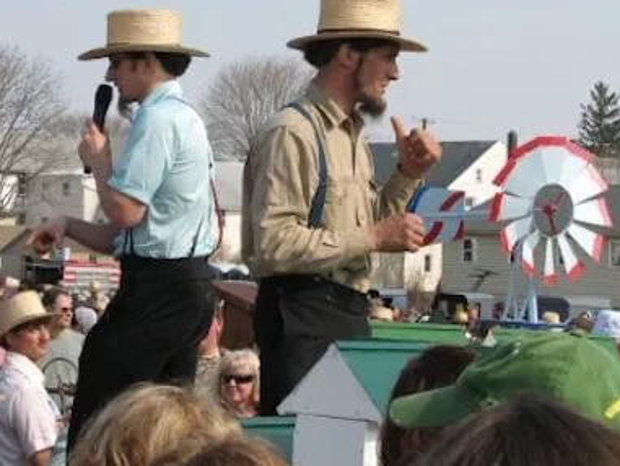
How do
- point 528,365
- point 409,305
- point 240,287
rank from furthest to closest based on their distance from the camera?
point 409,305
point 240,287
point 528,365

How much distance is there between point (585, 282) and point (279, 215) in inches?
2562

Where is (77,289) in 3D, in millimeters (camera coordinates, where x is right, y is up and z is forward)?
(-5382, -1301, 40228)

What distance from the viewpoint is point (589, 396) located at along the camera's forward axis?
292 centimetres

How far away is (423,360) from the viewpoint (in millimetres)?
3834

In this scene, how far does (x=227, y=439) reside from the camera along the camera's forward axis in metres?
2.87

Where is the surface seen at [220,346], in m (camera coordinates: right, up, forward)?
(-0.54, -0.68, 10.52)

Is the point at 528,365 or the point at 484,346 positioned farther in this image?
the point at 484,346

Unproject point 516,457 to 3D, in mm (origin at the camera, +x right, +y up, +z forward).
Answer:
(226, -245, 1929)

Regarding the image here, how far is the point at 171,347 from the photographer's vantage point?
5259 millimetres

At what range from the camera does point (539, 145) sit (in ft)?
40.4

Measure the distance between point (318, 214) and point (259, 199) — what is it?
7.0 inches

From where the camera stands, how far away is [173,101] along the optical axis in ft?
16.9

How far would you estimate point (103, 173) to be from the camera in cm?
507

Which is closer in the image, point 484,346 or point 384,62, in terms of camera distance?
point 484,346

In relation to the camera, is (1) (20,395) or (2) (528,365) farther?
(1) (20,395)

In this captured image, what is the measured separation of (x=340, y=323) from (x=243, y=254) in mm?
361

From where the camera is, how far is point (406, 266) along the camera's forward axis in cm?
7581

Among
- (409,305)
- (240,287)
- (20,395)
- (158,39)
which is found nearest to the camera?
(158,39)

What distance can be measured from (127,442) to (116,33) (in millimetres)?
1848

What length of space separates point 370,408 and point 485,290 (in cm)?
6760

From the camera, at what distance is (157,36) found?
5141mm

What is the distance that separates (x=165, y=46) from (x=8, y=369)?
10.00 ft
